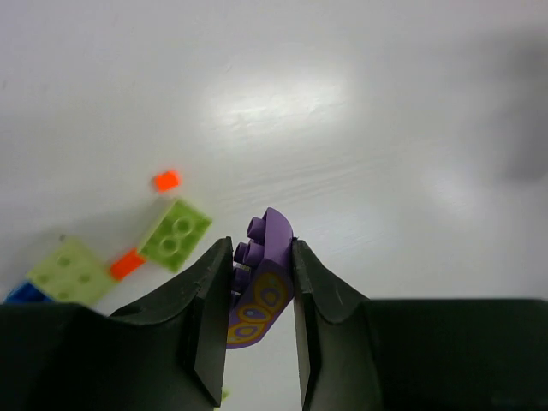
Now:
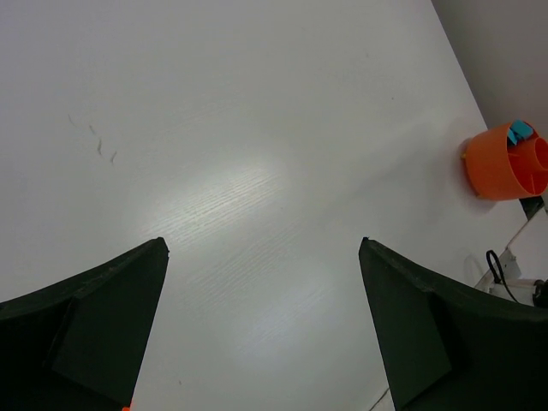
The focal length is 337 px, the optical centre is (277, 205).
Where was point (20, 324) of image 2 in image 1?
on the gripper
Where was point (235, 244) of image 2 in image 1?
[404, 147]
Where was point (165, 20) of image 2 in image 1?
out of view
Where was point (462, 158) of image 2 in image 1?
out of view
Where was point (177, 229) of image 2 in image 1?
[350, 101]
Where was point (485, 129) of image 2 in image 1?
out of view
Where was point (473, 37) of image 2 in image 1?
out of view
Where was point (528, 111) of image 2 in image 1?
out of view
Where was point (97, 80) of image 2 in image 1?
out of view
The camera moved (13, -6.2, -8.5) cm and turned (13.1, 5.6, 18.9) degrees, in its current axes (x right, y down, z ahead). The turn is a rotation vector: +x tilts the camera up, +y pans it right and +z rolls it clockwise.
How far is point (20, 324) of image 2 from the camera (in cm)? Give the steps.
In image 1: it moves with the camera, so can't triangulate
Depth ≈ 6.5 cm
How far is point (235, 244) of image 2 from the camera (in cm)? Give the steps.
In image 1: (404, 147)
Lens distortion: small
Corrected for the turn = (404, 147) rotated by (-13.1, -5.6, -18.9) degrees = (354, 193)
Shift in x = 354 − 235 = 119 px
Pixels from centre = 354 − 277 = 77 px
Depth = (focal length × move right − pixels from centre × move ahead) ÷ shift = (337 × 13 − 77 × (-8.5)) ÷ 119 = (4381 − (-654.5)) ÷ 119 = 5035.5 ÷ 119 = 42.3 cm
